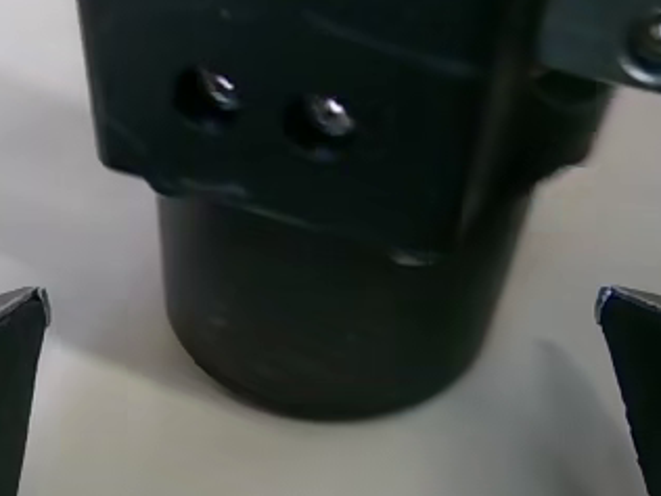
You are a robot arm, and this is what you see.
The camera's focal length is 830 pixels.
So how far away from us is the surface at column 360, row 222 in this picture in mm? Roughly is fine. Return JSON.
=> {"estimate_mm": 76}
What's the camera's distance to the surface at column 634, row 325 in mm? Roughly is fine. Return JSON.
=> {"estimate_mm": 96}
Find the real distance, not the image one, between the surface at column 122, row 331 and the surface at column 348, row 88. Use mm. Roughly is fine. Return JSON.
=> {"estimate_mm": 65}
Which is the more faraway one, the surface at column 122, row 331 or the surface at column 348, row 88? Return JSON.
=> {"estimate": "surface at column 122, row 331"}
What's the depth of the surface at column 427, row 402 in this frame in mm? Roughly is fine. Return JSON.
=> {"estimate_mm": 114}
what depth is the surface at column 308, row 455 at
Use mm. Roughly is fine. Return JSON.
=> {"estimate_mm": 107}
